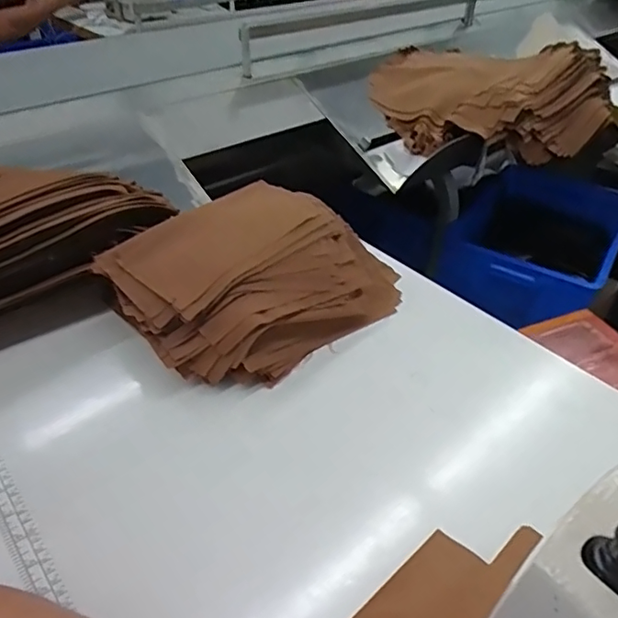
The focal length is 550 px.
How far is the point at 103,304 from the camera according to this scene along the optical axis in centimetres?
58.9

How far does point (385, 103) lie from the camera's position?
3.914 feet

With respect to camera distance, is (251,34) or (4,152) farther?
(251,34)

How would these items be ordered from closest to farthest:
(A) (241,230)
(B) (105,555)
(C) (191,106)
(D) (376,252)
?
(B) (105,555) → (A) (241,230) → (D) (376,252) → (C) (191,106)

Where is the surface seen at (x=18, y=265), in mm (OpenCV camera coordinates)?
(-290, -43, 538)

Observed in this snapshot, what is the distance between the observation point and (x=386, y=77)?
1.208 meters

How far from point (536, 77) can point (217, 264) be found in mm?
842

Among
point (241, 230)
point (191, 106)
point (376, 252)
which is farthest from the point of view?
point (191, 106)

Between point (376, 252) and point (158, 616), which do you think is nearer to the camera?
point (158, 616)

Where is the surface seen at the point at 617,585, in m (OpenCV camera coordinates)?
(0.097, 0.087, 0.171)

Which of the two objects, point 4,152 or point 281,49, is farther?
point 281,49

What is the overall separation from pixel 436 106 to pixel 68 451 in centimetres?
99.2

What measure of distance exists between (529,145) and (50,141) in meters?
0.848

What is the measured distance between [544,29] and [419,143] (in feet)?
2.537

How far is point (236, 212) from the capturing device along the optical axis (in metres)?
0.595

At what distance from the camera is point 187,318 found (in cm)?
51.1

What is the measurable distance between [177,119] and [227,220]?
534 mm

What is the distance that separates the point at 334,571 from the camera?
1.694 ft

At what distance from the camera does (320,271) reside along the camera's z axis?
57.6cm

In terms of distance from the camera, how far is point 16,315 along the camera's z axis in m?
0.539

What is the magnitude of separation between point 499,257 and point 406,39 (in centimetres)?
60.5

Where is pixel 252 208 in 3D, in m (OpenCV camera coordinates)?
(-0.063, -0.110, 0.604)

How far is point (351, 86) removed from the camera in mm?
1180
